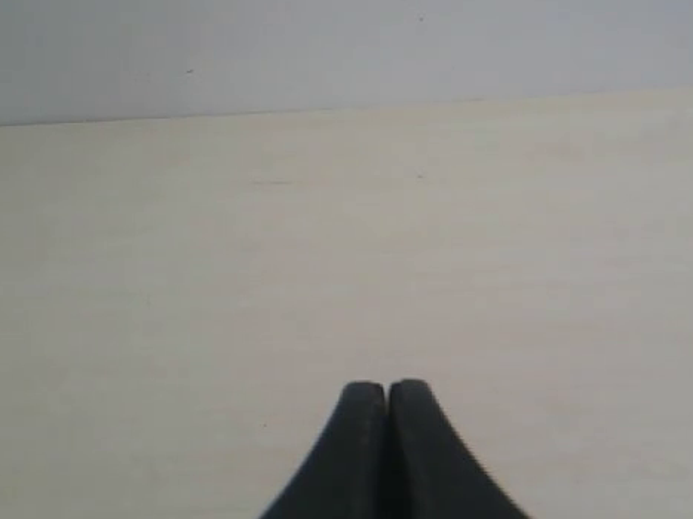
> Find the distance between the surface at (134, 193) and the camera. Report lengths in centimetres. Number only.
56.2
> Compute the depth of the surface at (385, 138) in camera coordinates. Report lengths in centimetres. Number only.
63.2
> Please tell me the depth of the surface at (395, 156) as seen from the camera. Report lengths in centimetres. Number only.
60.1
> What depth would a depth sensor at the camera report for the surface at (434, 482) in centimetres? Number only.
8.6
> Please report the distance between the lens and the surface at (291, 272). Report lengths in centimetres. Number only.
47.0
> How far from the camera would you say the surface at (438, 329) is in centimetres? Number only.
41.8
